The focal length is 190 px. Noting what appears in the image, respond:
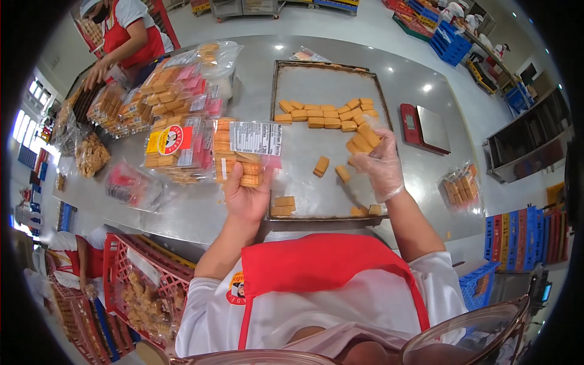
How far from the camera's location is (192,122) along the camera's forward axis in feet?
1.060

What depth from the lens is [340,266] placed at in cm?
23.3

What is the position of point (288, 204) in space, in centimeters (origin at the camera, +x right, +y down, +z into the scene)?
(-1.5, 4.1, 37.3)

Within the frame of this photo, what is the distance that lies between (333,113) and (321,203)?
8.68 inches

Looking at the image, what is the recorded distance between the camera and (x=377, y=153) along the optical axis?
297 mm

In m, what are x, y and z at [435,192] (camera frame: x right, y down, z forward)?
(0.433, 0.025, 0.458)

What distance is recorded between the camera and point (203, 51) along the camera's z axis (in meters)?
0.333

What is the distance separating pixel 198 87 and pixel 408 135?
1.850 feet

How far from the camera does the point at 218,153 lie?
275 millimetres

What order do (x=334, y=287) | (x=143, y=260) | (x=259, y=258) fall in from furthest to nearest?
(x=143, y=260) → (x=259, y=258) → (x=334, y=287)

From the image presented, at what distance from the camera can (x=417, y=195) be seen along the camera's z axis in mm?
486

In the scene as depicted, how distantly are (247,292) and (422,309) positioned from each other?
0.224 meters

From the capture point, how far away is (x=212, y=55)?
13.52 inches

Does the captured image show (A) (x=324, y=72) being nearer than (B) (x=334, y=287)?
No

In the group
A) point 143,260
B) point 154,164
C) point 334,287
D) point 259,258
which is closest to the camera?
point 334,287

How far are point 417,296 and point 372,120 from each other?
0.269 m

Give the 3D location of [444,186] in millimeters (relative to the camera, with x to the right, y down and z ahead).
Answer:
(476, 9, 456)

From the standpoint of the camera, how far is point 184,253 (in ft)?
3.849

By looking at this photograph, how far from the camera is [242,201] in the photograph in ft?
0.966

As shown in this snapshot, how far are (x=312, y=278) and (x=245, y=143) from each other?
0.208 meters

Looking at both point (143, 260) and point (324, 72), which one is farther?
point (143, 260)

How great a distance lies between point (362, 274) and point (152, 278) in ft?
3.652
